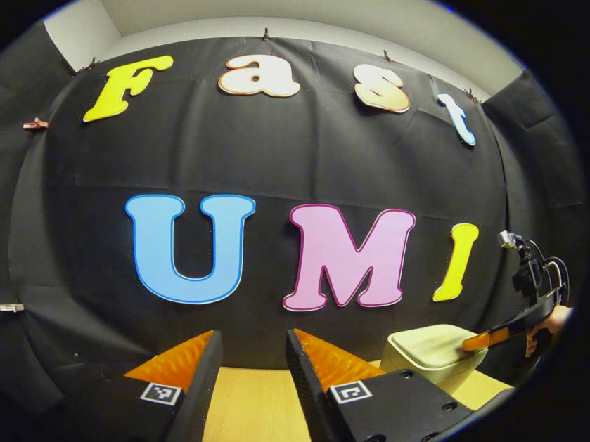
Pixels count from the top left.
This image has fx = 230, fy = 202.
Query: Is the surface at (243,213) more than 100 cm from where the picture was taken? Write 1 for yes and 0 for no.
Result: 0
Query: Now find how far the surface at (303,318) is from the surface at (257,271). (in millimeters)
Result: 197 mm.
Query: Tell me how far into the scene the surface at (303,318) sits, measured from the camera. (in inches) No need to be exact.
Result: 22 in.
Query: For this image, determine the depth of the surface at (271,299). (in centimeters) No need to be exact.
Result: 53 cm.
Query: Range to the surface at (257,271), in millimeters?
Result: 523 mm.
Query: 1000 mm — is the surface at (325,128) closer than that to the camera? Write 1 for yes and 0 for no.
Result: 1
